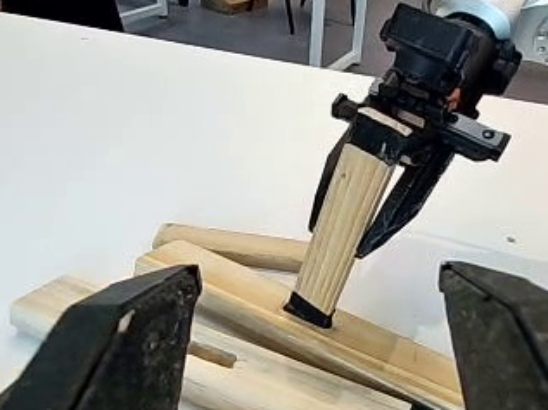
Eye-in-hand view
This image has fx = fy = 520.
Operator: What's the physical length of the crossbar, in millimeters?
Robot: My estimate is 87 millimetres.
Operator: Planning a pinch grasp on the crossbar: how wide is it, in millimeters?
Robot: roughly 25 millimetres
